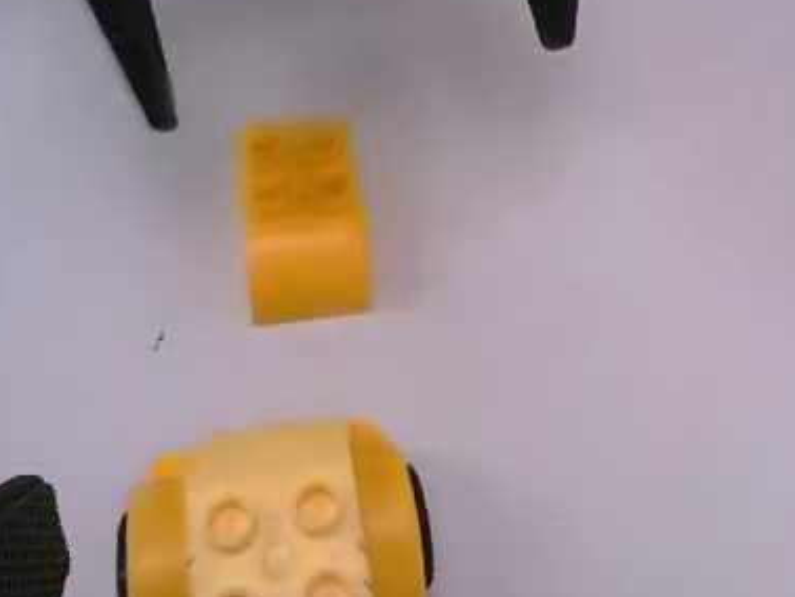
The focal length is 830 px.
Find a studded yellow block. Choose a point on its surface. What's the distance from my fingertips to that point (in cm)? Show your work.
Where the fingertips would meet: at (456, 518), depth ~ 9.5 cm
Studded yellow block: at (306, 228), depth ~ 21.1 cm
Forward = object depth - fingertip depth = 21.1 - 9.5 = 11.6 cm
Right of the fingertips ~ -3.7 cm
Down from the fingertips ~ -3.2 cm
Distance = sqrt(forward**2 + right**2 + down**2) = sqrt(11.6**2 + (-3.7)**2 + (-3.2)**2) = 12.6 cm
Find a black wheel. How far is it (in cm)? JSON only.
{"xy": [421, 509], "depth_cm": 17.4}
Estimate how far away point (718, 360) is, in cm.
22.9
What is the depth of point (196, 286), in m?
0.221
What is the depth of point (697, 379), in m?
0.225
